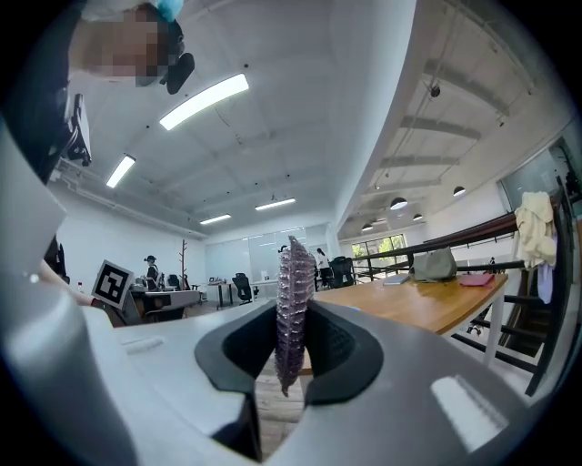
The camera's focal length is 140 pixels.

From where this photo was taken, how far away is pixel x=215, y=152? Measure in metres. ~2.71 m.
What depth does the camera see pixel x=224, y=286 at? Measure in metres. ~4.32 m.
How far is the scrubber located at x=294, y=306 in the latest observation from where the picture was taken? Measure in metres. ~0.09 m.
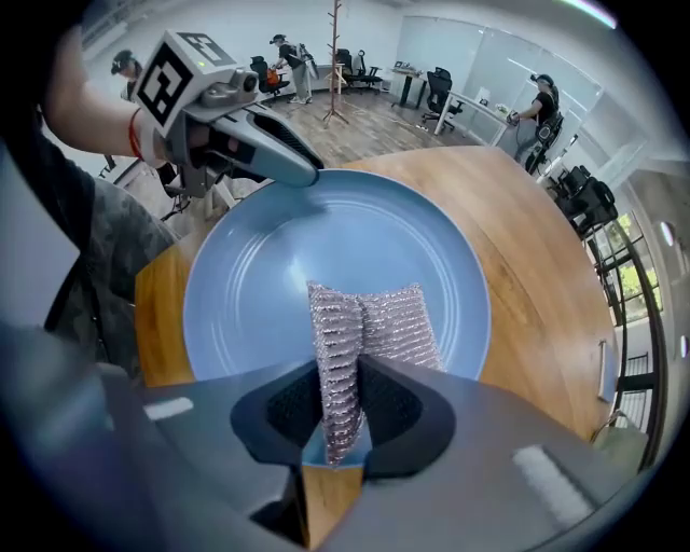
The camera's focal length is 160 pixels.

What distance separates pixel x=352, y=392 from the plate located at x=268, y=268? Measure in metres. ~0.12 m.
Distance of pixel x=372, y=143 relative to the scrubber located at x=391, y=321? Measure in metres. ~2.10 m.
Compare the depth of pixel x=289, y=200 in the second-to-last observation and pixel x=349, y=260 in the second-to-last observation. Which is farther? Pixel x=289, y=200 in the second-to-last observation.
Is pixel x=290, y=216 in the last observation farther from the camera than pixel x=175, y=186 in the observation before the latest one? Nope.
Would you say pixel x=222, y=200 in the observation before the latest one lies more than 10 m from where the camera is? Nope.
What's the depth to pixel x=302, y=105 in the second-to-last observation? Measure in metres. ~2.00 m.
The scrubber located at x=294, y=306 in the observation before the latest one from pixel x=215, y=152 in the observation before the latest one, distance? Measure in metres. ~3.70 m.
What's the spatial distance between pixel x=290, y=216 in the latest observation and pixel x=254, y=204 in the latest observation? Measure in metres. ~0.04 m.
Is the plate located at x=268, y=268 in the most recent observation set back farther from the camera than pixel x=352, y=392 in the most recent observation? Yep.
